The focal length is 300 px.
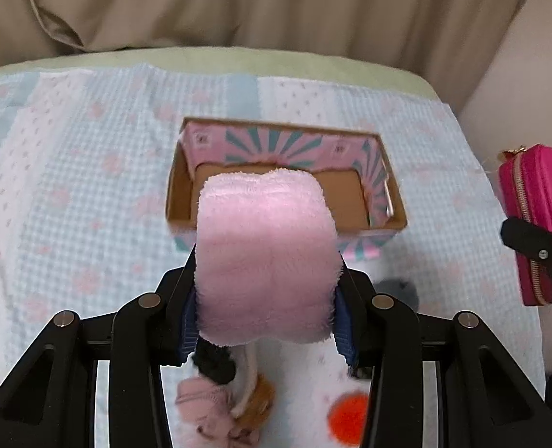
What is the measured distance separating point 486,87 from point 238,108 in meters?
0.81

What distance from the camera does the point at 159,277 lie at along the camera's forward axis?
15.78 inches

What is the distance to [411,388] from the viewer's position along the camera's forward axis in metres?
0.05

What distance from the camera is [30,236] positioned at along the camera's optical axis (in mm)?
375

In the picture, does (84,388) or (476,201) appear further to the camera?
(476,201)

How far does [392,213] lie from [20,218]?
2.067ft

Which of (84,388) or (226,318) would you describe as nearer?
(84,388)

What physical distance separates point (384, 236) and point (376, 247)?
0.138 ft

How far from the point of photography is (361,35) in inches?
27.33

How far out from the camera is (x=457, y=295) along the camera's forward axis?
451mm

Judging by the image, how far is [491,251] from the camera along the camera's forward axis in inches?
19.80

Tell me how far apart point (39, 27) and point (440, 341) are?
921 mm

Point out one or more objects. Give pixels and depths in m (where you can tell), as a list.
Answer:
- orange pom-pom (346, 418): 0.340 m
- folded pale pink fluffy towel (264, 257): 0.092 m
- open cardboard box (383, 220)

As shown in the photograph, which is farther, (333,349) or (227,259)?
(333,349)

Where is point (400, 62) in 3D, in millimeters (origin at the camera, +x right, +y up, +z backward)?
(400, 490, -767)

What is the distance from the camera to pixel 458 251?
49.5 centimetres

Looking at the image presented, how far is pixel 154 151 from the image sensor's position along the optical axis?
19.51 inches

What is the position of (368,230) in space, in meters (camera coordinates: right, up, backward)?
(0.130, -0.012, -0.406)
